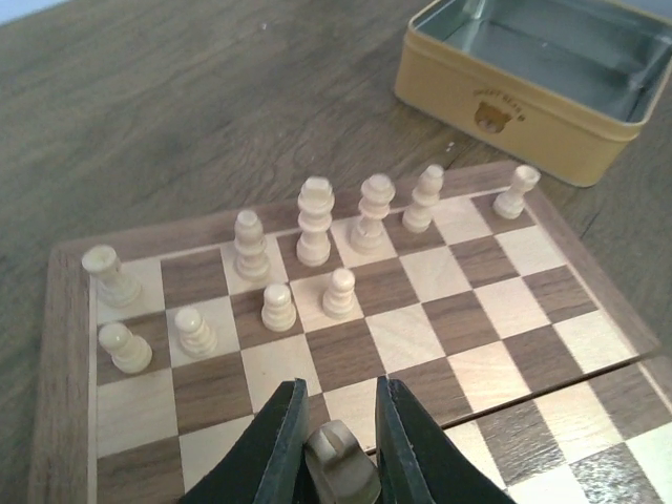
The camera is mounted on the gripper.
What distance is point column 391, row 166 from the camera at, in metres? Return JSON.
Answer: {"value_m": 0.304}
Say the depth of point column 274, row 117. Answer in metres. Return JSON.
Answer: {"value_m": 0.324}
What distance is point column 360, row 449 from the camera at, in metres? Return JSON.
Answer: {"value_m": 0.082}
depth of point column 160, row 309
Answer in metres. Return JSON.
Answer: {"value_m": 0.198}
